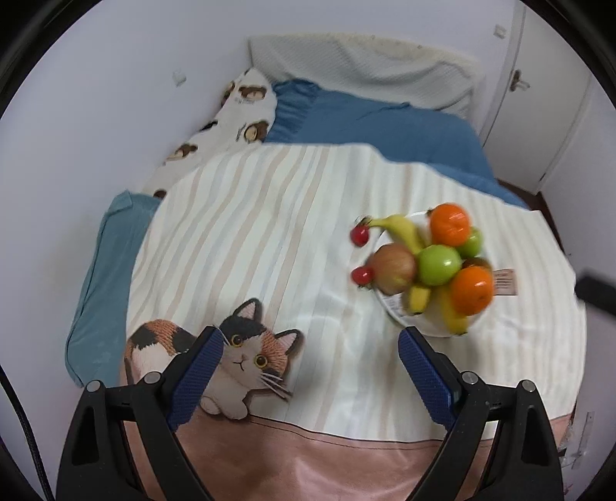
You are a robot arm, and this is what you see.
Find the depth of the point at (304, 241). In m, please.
approx. 0.325 m

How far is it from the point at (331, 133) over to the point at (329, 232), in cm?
approx. 86.7 cm

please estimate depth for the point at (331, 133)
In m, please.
approx. 0.998 m

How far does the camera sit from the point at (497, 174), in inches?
approx. 56.6 in

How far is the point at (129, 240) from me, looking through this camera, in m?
approx. 0.619 m

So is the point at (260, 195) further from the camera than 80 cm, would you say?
no

